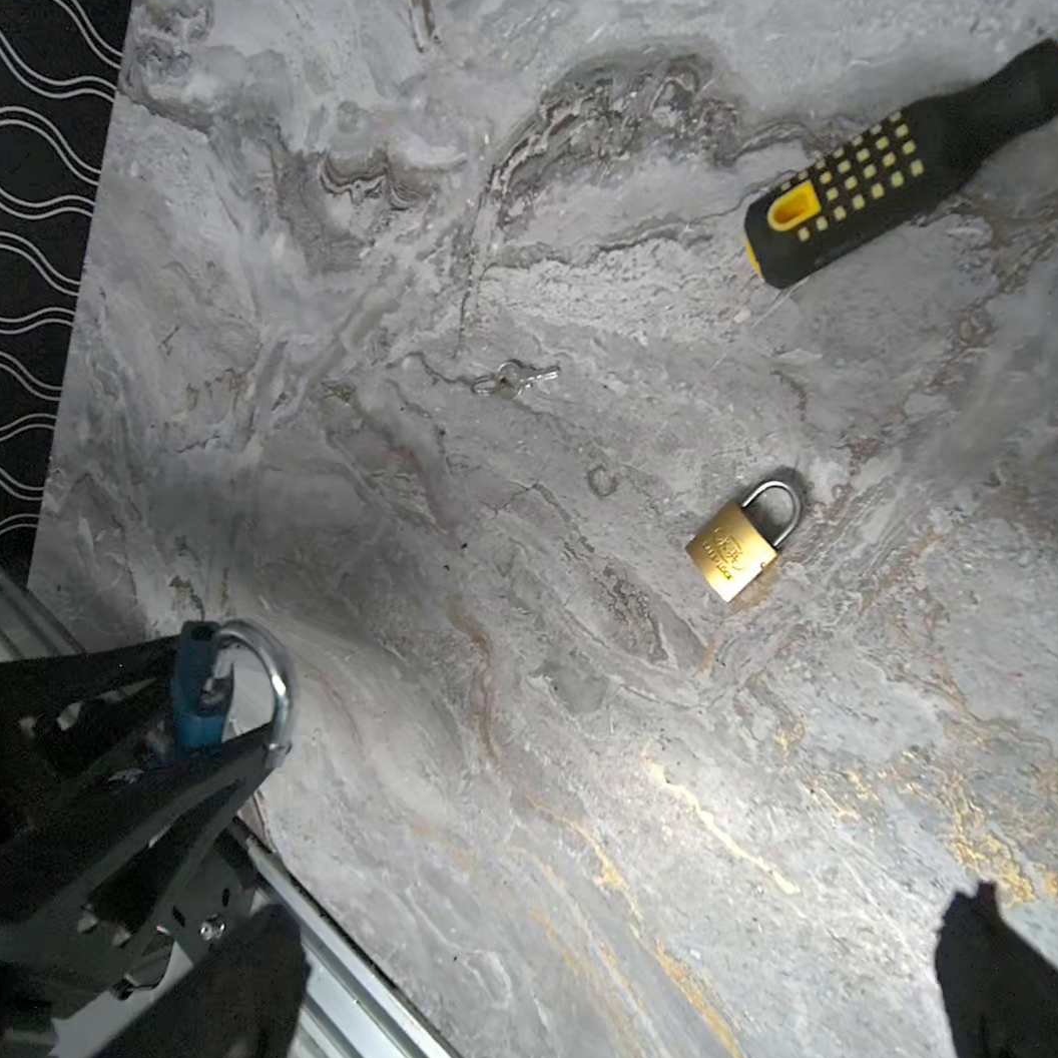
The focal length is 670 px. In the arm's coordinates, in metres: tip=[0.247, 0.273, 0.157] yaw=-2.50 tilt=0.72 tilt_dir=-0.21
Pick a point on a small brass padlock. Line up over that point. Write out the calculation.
Small brass padlock: pixel (730, 552)
Where the gripper would land: (838, 741)
Offset right in the image ≈ -0.032 m
Offset up in the image ≈ 0.059 m
Image right, in the arm's axes = (cos(yaw), sin(yaw)) = (cos(-2.50), sin(-2.50)) = (-0.801, -0.598)
Image up, in the arm's axes = (-sin(yaw), cos(yaw)) = (0.598, -0.801)
Move = offset right × image right + offset up × image up = -0.032 × (-0.801, -0.598) + 0.059 × (0.598, -0.801) = (0.061, -0.028) m
Target = tip + move = (0.247, 0.273) + (0.061, -0.028) = (0.308, 0.245) m
Distance to move = √(0.061² + (-0.028)²) = 0.067 m
Lined up to begin with (within 0.02 m)? 0.067 ≥ 0.02, so no
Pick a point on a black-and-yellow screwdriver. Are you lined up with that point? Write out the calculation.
Black-and-yellow screwdriver: pixel (898, 167)
Where the gripper would land: (838, 741)
Offset right in the image ≈ 0.026 m
Offset up in the image ≈ 0.159 m
Image right, in the arm's axes = (cos(yaw), sin(yaw)) = (cos(-2.50), sin(-2.50)) = (-0.801, -0.598)
Image up, in the arm's axes = (-sin(yaw), cos(yaw)) = (0.598, -0.801)
Move = offset right × image right + offset up × image up = 0.026 × (-0.801, -0.598) + 0.159 × (0.598, -0.801) = (0.074, -0.143) m
Target = tip + move = (0.247, 0.273) + (0.074, -0.143) = (0.321, 0.130) m
Distance to move = √(0.074² + (-0.143)²) = 0.161 m
Lined up (within 0.02 m)? 0.161 ≥ 0.02, so no
